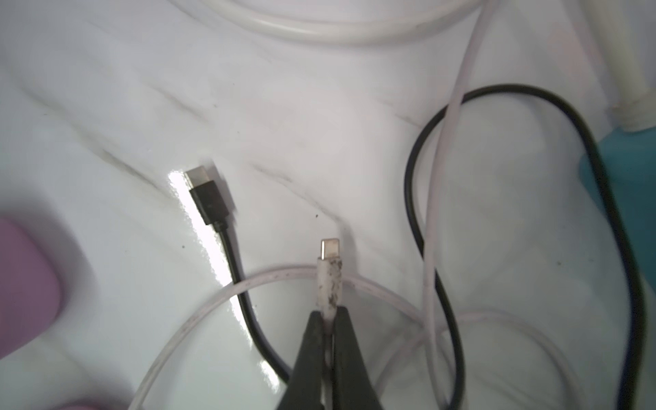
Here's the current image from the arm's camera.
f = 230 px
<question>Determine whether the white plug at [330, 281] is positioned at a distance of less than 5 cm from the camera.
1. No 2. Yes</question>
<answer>1</answer>
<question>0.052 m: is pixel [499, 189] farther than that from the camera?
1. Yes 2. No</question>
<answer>1</answer>
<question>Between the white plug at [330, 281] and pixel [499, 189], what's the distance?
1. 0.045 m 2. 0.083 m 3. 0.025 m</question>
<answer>2</answer>
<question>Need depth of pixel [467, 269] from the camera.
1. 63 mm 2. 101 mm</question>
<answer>2</answer>
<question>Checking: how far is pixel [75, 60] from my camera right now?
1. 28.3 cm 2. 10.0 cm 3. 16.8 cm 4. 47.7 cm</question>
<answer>2</answer>
